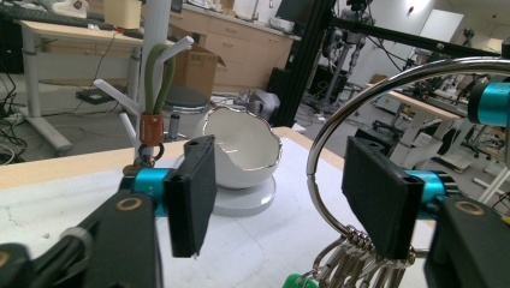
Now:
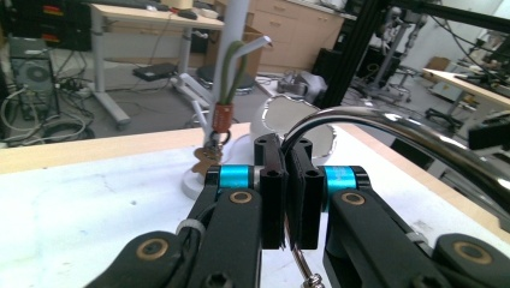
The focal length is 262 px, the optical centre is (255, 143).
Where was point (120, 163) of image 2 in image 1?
[35, 191]
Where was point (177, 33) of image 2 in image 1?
[126, 53]
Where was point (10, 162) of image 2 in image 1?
out of view
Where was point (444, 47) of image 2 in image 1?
[382, 65]
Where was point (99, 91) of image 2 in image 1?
[33, 116]
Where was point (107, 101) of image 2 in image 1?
[44, 126]
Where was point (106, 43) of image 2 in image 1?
[42, 64]
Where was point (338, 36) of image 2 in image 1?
[289, 56]
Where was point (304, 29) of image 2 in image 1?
[256, 50]
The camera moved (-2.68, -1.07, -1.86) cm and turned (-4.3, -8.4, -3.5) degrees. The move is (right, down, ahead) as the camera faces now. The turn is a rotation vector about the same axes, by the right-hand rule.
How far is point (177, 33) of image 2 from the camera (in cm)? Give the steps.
In image 1: (126, 53)
Lens distortion: small
With the camera's turn undone = (126, 53) rotated by (4.3, 8.4, 3.5) degrees = (174, 30)
Parallax in x = 174 - 177 = -3 px, too small to triangulate
Depth by eye: about 186.0 cm
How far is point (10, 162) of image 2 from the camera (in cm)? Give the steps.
In image 1: out of view, so can't triangulate
Depth by eye: about 34.0 cm
